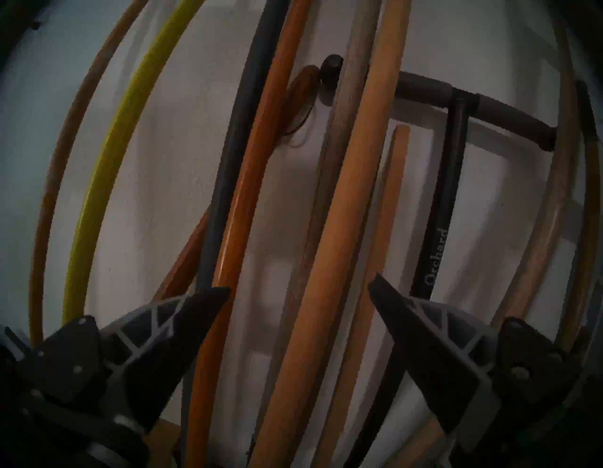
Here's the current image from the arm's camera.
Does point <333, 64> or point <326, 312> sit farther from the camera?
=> point <333, 64>
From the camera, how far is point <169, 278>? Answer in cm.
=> 27.5 cm
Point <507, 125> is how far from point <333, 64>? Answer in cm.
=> 25.5 cm
